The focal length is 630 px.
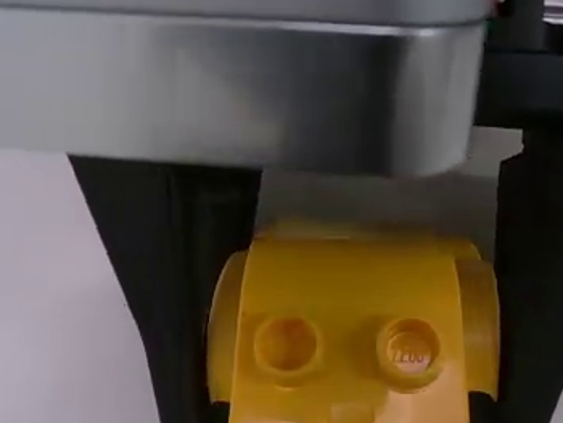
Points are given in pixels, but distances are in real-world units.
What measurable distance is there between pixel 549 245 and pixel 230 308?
0.163ft

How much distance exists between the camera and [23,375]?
15.4 centimetres

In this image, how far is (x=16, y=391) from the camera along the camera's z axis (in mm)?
152

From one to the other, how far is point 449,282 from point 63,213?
0.386 feet

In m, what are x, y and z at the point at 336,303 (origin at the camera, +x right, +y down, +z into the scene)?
(0.008, 0.013, 0.089)

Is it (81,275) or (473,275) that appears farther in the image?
(81,275)

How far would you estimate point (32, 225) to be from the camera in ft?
0.566

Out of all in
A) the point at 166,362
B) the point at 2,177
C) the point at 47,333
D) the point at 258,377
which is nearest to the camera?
the point at 258,377

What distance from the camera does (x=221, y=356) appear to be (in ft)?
0.318

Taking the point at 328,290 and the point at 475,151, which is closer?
the point at 328,290

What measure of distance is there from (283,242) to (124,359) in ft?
0.240

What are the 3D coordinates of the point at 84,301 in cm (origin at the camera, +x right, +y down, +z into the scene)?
(-4.8, 2.2, 16.1)

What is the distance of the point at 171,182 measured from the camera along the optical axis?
100 millimetres

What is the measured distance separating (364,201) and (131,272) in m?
0.075

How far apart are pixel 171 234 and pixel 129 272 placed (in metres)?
0.010

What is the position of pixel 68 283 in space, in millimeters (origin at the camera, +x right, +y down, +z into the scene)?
(-53, 18, 163)

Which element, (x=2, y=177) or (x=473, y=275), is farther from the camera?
(x=2, y=177)

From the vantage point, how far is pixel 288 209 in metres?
0.165

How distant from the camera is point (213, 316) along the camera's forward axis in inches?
4.05

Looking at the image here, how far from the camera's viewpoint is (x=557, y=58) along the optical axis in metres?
0.084

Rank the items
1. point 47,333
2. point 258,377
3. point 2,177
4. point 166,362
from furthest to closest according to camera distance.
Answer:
point 2,177, point 47,333, point 166,362, point 258,377

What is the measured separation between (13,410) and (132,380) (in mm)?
28

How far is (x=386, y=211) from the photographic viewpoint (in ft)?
0.532
